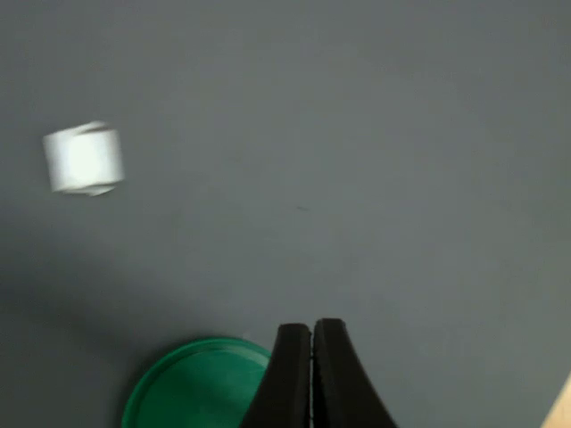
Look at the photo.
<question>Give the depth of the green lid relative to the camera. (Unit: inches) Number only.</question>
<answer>10.1</answer>
